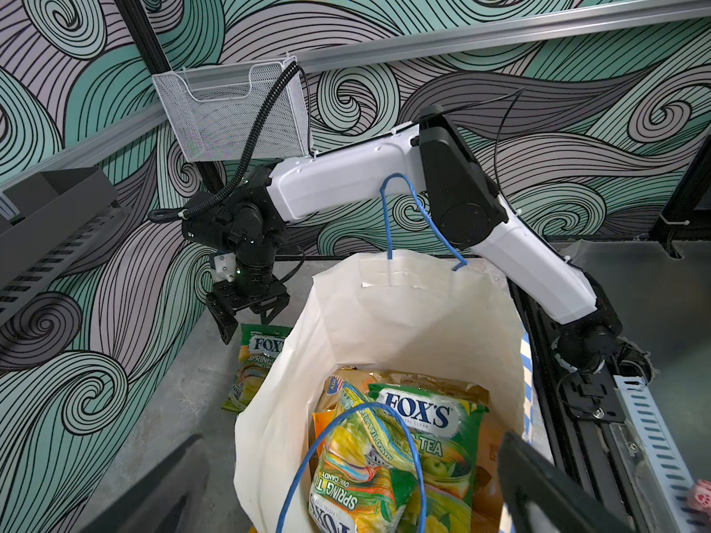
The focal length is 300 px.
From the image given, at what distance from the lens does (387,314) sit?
0.408 meters

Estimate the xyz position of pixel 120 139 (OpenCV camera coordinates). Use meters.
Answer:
(-0.416, -0.210, 0.528)

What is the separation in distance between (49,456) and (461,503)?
60.1 cm

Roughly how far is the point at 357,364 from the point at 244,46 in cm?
59.5

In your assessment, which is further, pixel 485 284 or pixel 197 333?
pixel 197 333

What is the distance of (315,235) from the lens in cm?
85.6

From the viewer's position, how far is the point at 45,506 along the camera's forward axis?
43.7 cm

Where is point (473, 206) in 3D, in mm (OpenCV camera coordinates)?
(114, -54, 294)

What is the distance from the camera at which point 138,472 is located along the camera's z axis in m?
0.490

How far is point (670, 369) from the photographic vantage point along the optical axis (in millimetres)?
473

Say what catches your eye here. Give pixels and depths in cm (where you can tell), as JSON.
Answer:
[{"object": "blue cord handle", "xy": [365, 405]}, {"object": "green packet", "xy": [255, 364], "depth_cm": 55.0}]

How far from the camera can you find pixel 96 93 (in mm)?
516

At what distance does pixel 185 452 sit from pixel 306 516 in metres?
0.333

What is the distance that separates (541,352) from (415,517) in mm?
369

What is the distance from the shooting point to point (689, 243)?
0.641 m

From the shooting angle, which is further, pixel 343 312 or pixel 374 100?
pixel 374 100

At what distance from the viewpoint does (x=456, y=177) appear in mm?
285

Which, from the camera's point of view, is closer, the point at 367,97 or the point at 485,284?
the point at 485,284
